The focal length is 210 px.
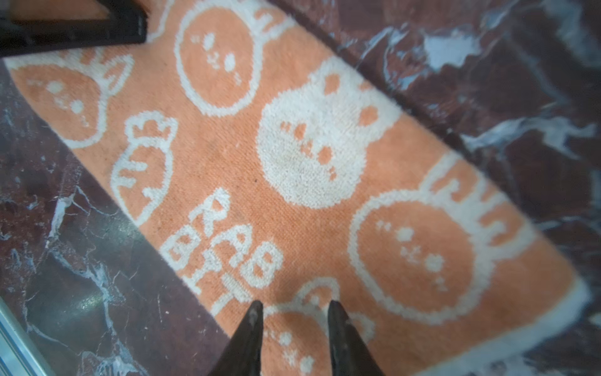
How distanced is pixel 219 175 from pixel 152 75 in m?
0.070

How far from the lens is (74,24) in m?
0.102

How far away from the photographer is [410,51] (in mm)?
95

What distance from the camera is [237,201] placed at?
116 mm

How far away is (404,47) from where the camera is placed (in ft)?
0.313

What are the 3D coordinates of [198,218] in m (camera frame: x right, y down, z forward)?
(-0.055, 0.016, 0.123)

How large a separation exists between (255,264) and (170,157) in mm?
77

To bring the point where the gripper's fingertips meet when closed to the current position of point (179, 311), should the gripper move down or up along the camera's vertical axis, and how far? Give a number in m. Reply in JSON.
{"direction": "down", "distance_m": 0.024}

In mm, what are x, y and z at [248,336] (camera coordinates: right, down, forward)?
(-15, 47, 72)

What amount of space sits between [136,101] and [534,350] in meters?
0.229

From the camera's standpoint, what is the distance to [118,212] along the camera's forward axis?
147 millimetres

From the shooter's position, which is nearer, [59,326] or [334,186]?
[334,186]

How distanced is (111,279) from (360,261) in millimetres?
175

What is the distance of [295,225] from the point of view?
10.9 cm

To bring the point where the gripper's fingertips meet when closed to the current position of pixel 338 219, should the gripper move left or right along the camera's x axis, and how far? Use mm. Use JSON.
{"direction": "right", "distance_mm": 24}

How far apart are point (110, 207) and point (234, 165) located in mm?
105

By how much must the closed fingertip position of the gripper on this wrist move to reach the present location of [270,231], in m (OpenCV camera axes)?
(-0.011, -0.029, 0.018)

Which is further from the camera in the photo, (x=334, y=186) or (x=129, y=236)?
(x=129, y=236)

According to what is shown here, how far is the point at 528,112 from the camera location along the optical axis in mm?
85

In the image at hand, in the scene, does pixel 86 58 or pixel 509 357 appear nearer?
pixel 509 357

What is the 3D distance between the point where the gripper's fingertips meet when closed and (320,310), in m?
0.023

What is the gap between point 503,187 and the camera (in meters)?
0.089

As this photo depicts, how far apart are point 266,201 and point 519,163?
0.111 metres

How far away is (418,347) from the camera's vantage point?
9.8 centimetres

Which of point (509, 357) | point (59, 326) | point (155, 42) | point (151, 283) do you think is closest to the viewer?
point (509, 357)

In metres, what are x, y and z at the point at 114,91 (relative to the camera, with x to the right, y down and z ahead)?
(-0.109, -0.057, 0.130)

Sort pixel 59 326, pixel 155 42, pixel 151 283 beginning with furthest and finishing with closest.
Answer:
pixel 59 326 → pixel 151 283 → pixel 155 42
